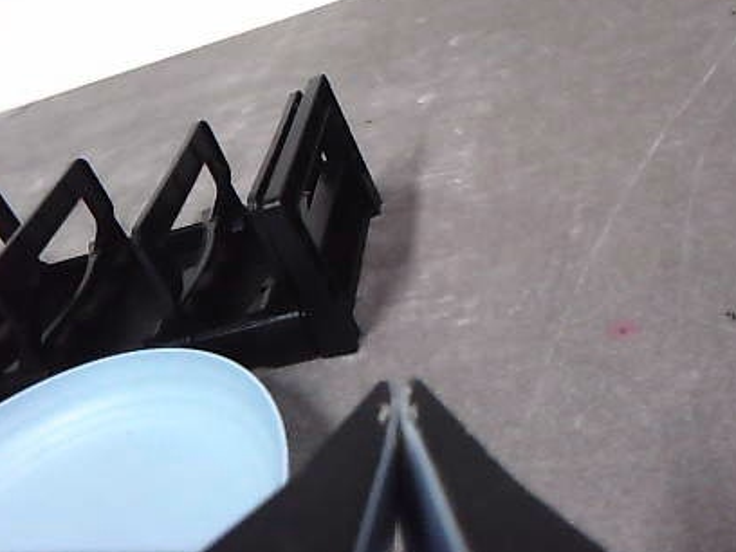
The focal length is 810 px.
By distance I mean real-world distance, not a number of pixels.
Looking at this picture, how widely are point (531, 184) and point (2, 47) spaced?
2.188 feet

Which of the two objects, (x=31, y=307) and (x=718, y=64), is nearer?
(x=31, y=307)

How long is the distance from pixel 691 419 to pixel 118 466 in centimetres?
21.7

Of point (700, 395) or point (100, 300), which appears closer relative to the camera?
point (700, 395)

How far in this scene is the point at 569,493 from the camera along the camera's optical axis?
252mm

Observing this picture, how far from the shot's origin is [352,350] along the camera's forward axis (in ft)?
1.13

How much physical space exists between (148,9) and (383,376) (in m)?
0.60

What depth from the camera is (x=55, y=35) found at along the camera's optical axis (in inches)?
32.65

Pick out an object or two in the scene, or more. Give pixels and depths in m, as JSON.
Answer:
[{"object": "blue plate", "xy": [82, 491], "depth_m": 0.329}]

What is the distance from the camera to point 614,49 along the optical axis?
1.551 feet

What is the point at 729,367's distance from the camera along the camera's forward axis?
0.867ft

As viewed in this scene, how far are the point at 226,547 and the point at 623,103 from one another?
1.272ft

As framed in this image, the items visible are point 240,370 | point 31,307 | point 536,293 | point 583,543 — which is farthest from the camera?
point 31,307

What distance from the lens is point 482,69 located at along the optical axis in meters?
0.52

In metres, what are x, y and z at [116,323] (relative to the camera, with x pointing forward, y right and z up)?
(0.413, -0.125, -0.024)

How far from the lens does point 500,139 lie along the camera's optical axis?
440 mm

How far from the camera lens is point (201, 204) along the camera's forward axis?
51.9 cm

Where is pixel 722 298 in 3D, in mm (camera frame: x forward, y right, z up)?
(289, 127, -8)
